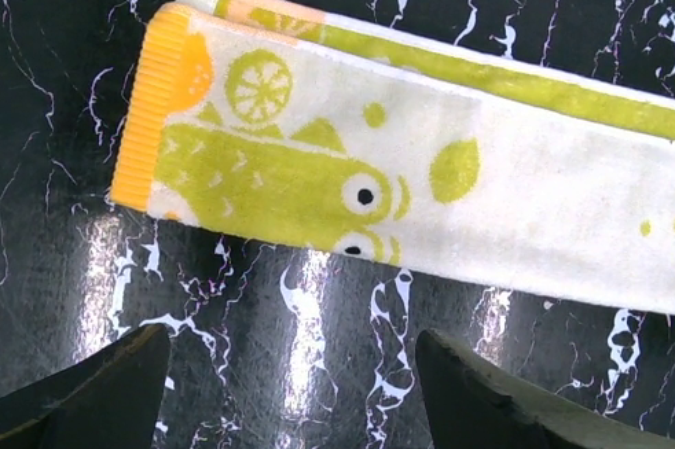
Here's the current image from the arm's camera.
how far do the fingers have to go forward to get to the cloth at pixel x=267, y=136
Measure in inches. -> 5.9
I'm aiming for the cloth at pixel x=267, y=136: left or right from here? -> left
